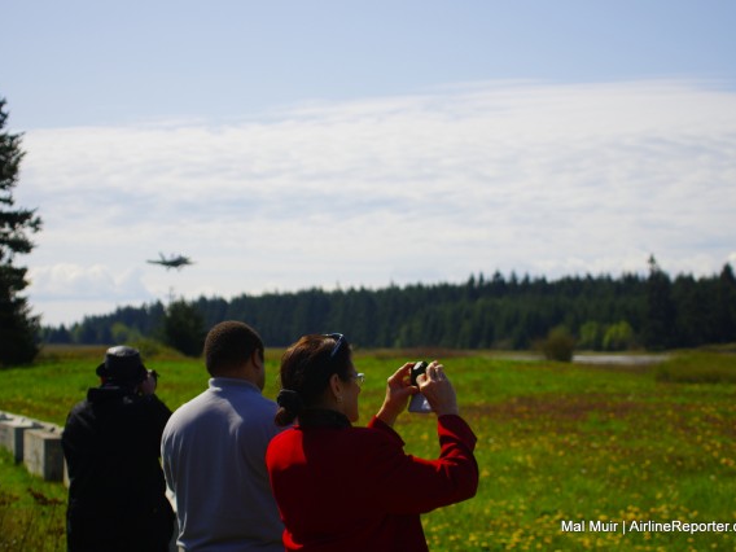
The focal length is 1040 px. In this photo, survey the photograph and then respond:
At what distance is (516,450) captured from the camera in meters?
17.5

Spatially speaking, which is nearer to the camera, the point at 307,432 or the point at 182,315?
the point at 307,432

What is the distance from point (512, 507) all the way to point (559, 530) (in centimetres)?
154

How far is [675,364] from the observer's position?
3784 centimetres

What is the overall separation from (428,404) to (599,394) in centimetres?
2647

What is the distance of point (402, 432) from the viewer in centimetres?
2042

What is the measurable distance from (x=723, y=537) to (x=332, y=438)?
810 centimetres

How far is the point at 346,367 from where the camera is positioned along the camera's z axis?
358cm

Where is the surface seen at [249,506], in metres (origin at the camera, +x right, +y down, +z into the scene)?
(-0.49, 0.94, 4.25)

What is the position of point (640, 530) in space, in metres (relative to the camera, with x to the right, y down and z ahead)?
(2.86, 2.67, 10.87)

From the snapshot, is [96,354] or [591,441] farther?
[96,354]

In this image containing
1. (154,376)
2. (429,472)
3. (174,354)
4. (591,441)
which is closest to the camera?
(429,472)

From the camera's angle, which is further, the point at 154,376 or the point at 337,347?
the point at 154,376

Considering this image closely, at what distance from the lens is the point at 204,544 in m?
4.32

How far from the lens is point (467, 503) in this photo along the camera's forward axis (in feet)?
42.5

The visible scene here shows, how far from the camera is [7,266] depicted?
155ft

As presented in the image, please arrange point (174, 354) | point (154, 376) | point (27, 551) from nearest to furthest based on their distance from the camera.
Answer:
point (154, 376)
point (27, 551)
point (174, 354)

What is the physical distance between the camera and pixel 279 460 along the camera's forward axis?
3.52 metres

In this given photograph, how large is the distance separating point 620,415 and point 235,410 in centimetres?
1972

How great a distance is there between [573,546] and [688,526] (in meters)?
1.56

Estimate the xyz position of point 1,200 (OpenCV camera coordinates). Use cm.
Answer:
(-1671, -346, 4730)

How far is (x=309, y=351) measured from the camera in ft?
11.7

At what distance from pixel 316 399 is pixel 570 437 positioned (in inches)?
646
